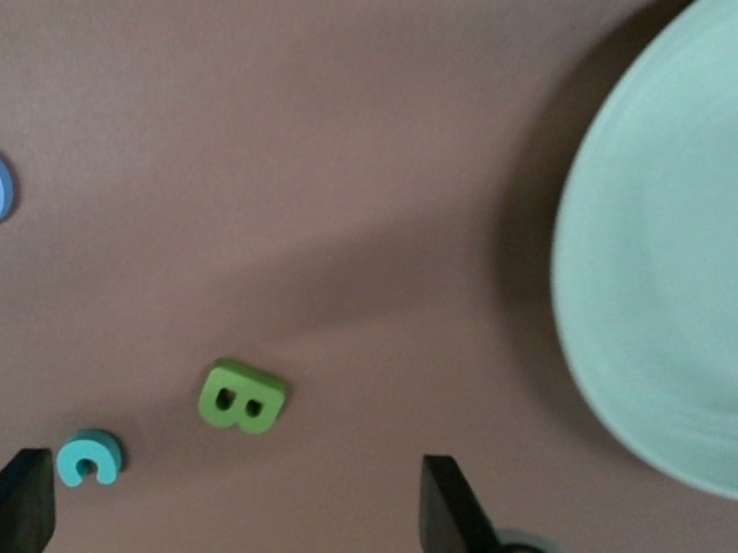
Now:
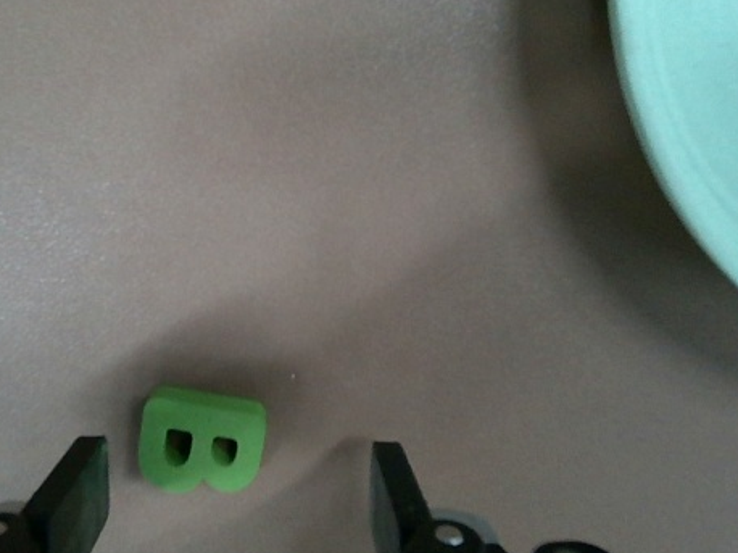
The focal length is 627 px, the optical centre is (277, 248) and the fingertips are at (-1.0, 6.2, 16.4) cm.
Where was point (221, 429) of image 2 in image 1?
[255, 395]
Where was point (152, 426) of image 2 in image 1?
[212, 384]
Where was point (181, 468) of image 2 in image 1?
[223, 412]
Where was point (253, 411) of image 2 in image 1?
[278, 388]
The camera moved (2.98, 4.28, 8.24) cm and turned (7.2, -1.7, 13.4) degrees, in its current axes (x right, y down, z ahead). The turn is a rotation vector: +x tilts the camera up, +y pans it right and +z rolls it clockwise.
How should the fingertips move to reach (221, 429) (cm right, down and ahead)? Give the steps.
In image 1: (255, 395)
Lens distortion: small
Corrected for the turn = (255, 395) rotated by (-7.2, 1.7, -13.4) degrees = (318, 479)
Shift in x = 318 − 221 = 97 px
Pixels from centre = 318 − 277 = 41 px
Depth = (focal length × move right − pixels from centre × move ahead) ÷ shift = (627 × 2.98 − 41 × 8.24) ÷ 97 = (1868.46 − 337.84) ÷ 97 = 1530.62 ÷ 97 = 15.8 cm
Right of the camera = (x − centre x) × depth ÷ focal length = (221 − 277) × 15.8 ÷ 627 = -1.4 cm
Down from the camera = (y − centre y) × depth ÷ focal length = (429 − 248) × 15.8 ÷ 627 = 4.6 cm
Offset = (right, down, depth) − fingertips = (-1.4, 4.6, 15.8) − (-1.0, 6.2, 16.4) = (-0.4, -1.6, -0.6) cm
If I closed now, would that point be between the fingertips? maybe
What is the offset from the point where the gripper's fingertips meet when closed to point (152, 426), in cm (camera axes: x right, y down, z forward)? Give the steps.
In image 1: (212, 384)
Lens distortion: small
Corrected for the turn = (212, 384) rotated by (-7.2, 1.7, -13.4) degrees = (272, 478)
Shift in x = 272 − 152 = 120 px
Pixels from centre = 272 − 277 = -5 px
Depth = (focal length × move right − pixels from centre × move ahead) ÷ shift = (627 × 2.98 − (-5) × 8.24) ÷ 120 = (1868.46 − (-41.2)) ÷ 120 = 1909.66 ÷ 120 = 15.9 cm
Right of the camera = (x − centre x) × depth ÷ focal length = (152 − 277) × 15.9 ÷ 627 = -3.2 cm
Down from the camera = (y − centre y) × depth ÷ focal length = (426 − 248) × 15.9 ÷ 627 = 4.5 cm
Offset = (right, down, depth) − fingertips = (-3.2, 4.5, 15.9) − (-1.0, 6.2, 16.4) = (-2.2, -1.7, -0.5) cm
If I closed now, would that point be between the fingertips? maybe
